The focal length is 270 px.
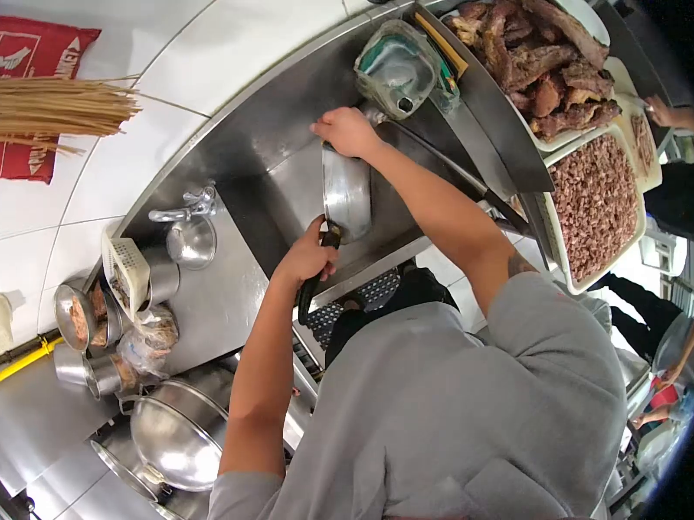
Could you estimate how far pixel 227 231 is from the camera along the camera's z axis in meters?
0.567

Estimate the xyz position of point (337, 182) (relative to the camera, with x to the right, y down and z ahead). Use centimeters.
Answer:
(-1.4, -13.3, 45.2)

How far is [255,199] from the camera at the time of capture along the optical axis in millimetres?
641

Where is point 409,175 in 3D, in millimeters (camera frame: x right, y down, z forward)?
(97, -127, 389)

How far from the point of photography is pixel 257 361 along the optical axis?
32.6cm

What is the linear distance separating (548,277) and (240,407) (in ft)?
1.292

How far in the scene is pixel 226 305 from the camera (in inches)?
23.87

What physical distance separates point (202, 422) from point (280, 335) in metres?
0.622

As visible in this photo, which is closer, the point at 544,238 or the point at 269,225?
the point at 544,238

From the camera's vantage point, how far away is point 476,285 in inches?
12.50

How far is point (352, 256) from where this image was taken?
0.777 m

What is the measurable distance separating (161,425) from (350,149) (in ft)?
2.681

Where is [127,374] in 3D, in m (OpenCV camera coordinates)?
(-0.728, 0.395, 0.617)

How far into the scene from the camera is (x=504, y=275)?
27.5 centimetres

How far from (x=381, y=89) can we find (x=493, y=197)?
0.286m

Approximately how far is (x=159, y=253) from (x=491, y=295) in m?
0.765

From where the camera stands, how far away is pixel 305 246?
43.1 centimetres

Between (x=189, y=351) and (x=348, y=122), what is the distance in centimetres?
73.0

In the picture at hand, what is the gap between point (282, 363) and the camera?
1.134 feet
